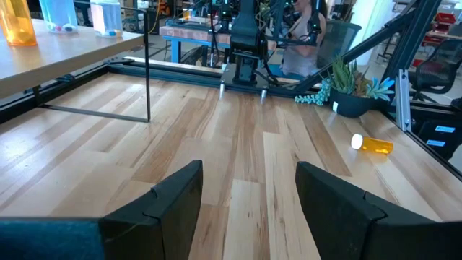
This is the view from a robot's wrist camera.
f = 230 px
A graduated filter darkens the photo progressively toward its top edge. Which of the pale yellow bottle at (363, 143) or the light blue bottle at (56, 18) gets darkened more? the light blue bottle
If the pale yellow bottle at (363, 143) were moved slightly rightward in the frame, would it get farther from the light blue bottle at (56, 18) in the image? yes
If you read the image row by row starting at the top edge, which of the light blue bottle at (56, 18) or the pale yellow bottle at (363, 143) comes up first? the light blue bottle
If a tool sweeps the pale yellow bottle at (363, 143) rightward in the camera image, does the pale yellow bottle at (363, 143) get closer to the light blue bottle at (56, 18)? no
